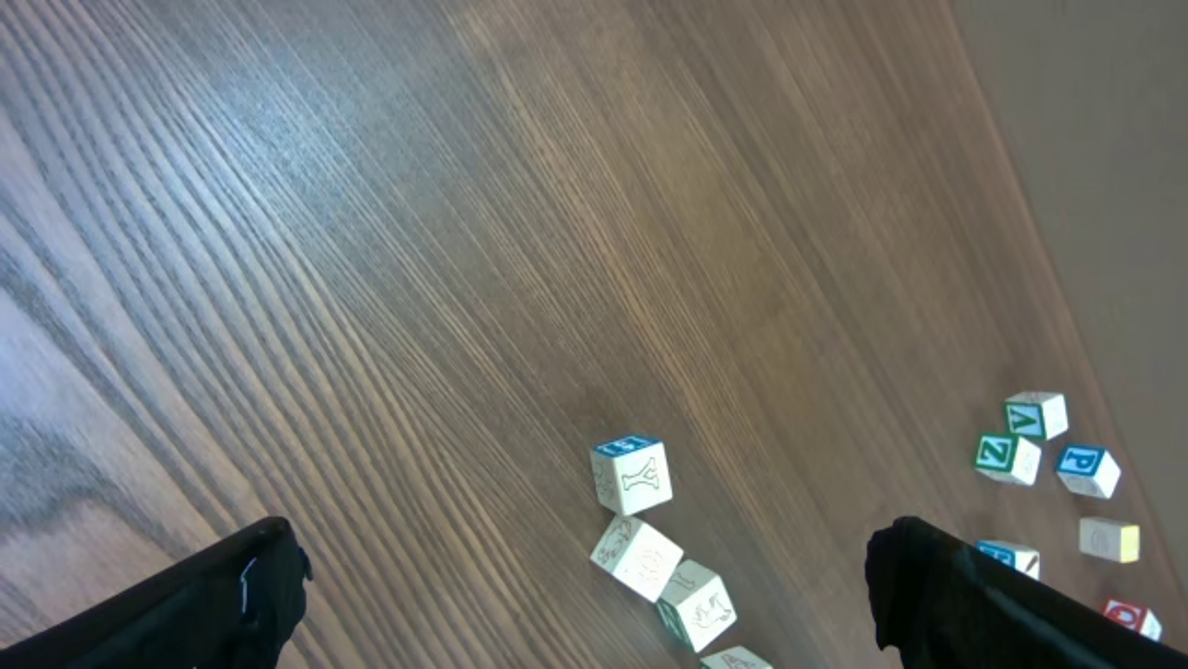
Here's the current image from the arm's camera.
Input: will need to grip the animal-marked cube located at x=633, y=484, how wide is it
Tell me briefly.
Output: Around 1.5 in, I'd say.
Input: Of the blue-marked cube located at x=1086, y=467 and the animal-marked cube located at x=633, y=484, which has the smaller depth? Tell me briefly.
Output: The animal-marked cube is in front.
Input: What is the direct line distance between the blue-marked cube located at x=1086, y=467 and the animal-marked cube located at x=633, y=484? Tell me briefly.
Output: Around 17.2 in, point to point.
